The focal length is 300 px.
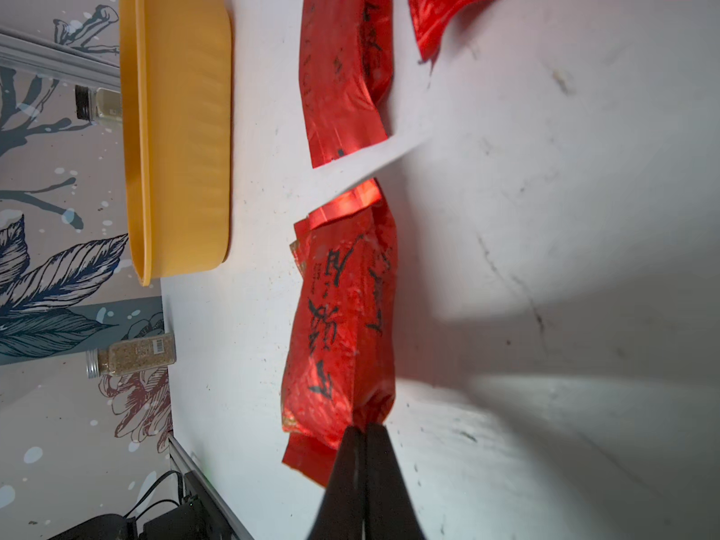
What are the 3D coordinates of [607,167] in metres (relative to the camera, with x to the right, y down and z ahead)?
(0.058, -0.023, 0.071)

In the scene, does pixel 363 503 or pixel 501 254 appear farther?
pixel 501 254

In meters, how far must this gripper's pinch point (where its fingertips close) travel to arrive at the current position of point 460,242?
0.067

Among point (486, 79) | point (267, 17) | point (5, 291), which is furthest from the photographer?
point (5, 291)

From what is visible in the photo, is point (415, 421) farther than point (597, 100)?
Yes

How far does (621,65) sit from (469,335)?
0.076m

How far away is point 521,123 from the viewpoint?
0.275 ft

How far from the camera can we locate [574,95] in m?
0.074

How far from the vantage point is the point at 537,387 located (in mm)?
87

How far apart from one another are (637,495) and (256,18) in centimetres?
29.3

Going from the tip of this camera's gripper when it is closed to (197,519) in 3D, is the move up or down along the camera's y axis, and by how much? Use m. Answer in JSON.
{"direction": "down", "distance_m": 0.249}

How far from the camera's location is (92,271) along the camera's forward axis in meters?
0.617

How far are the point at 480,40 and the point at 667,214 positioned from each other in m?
0.067

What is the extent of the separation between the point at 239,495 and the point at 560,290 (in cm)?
35.0

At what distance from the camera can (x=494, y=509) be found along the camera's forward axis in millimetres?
99

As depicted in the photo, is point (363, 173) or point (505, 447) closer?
point (505, 447)

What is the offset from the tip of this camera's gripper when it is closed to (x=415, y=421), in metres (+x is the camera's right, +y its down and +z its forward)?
(0.021, 0.007, 0.027)

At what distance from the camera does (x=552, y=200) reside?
80mm

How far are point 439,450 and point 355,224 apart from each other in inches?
3.35

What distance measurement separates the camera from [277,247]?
8.18 inches

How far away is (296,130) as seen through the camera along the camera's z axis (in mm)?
179

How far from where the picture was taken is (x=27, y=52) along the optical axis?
1.920 ft

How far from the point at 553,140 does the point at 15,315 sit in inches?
32.32

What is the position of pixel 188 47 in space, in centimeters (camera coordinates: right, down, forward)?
(-12.8, -15.5, 22.5)

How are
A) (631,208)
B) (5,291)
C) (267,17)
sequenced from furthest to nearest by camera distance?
(5,291)
(267,17)
(631,208)

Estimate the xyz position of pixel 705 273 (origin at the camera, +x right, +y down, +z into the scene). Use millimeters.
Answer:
(70, 1, 60)

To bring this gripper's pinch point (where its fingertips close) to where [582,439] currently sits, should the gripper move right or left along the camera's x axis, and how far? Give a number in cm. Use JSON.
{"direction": "right", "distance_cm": 5.7}
